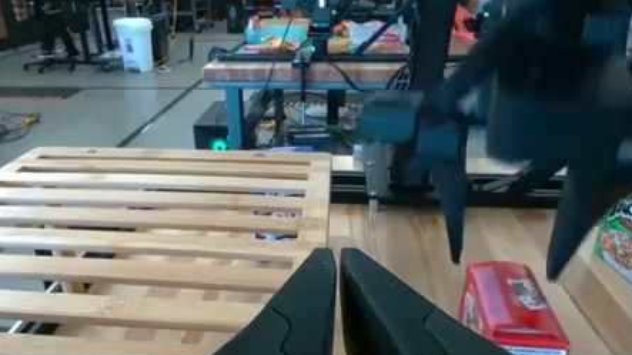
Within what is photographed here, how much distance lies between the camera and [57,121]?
3.695m

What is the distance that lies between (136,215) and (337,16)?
1614 millimetres

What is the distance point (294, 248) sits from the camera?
24.7 cm

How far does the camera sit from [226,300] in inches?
8.25

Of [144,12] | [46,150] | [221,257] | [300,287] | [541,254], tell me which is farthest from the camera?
[144,12]

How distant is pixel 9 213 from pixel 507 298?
1.018 feet

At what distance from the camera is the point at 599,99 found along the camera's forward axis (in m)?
0.178

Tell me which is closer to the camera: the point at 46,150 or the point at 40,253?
the point at 40,253

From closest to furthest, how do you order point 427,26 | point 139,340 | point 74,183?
point 139,340, point 74,183, point 427,26

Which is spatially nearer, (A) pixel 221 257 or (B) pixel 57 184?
(A) pixel 221 257

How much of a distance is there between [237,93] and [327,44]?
372mm

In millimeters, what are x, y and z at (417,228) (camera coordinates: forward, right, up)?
(599, 130, -66)

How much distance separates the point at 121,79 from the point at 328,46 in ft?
13.281

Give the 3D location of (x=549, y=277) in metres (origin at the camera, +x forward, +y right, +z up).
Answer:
(0.275, 0.138, -0.059)

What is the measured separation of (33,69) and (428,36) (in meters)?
6.005

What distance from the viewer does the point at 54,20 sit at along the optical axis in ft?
17.668

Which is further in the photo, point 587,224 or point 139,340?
point 587,224

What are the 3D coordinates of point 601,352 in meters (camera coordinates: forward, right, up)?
(0.404, 0.248, -0.153)

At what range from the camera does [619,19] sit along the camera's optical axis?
0.207m

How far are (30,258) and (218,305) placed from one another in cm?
11.1

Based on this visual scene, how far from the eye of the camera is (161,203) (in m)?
0.291

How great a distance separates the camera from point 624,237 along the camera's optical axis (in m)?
0.502

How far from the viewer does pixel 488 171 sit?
28.31 inches
